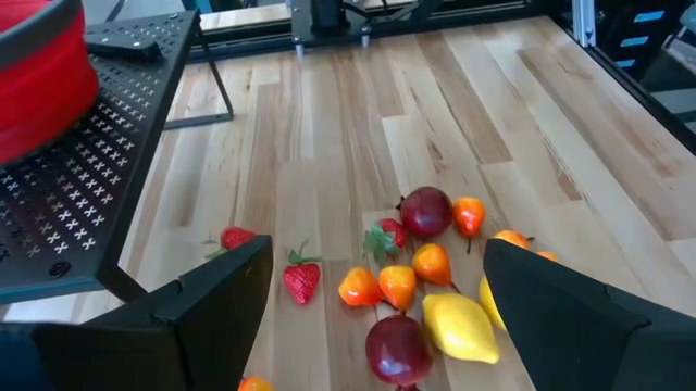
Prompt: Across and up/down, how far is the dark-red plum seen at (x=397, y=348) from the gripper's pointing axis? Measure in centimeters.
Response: Right 2.3 cm and down 12.6 cm

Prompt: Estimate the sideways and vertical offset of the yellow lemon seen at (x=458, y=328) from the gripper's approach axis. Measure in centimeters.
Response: Right 6.8 cm and down 12.0 cm

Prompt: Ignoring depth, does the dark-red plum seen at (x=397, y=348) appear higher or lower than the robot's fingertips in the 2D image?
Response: Lower

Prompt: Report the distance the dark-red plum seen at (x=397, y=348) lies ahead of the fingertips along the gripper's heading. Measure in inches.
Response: 3.9 in

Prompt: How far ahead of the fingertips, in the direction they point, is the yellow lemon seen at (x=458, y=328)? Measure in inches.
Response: 4.3 in

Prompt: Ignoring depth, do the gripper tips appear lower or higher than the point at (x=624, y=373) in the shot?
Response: Higher

